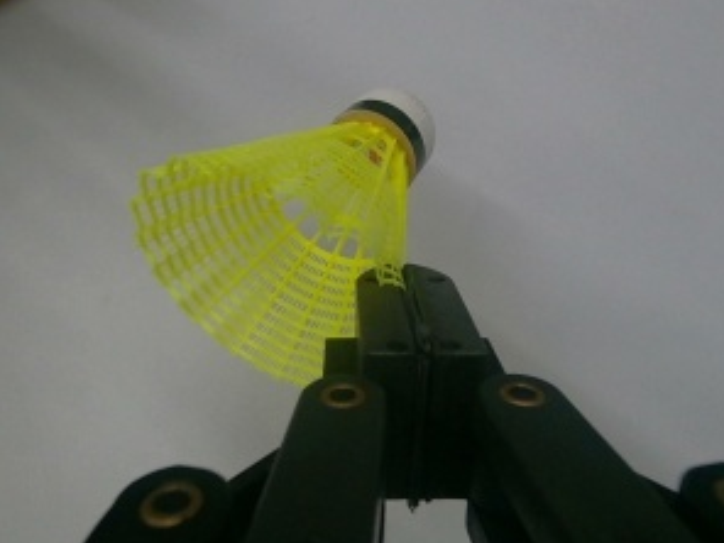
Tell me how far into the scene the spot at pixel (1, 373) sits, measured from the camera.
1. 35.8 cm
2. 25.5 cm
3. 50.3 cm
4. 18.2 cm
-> 4
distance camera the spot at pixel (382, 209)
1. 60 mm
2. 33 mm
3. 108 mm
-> 3
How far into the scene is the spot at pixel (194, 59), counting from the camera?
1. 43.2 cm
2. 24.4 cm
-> 2
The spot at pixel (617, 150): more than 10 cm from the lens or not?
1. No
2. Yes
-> 2
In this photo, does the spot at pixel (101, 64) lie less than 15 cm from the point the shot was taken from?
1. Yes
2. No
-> 2
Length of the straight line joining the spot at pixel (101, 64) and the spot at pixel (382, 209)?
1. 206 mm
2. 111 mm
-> 1
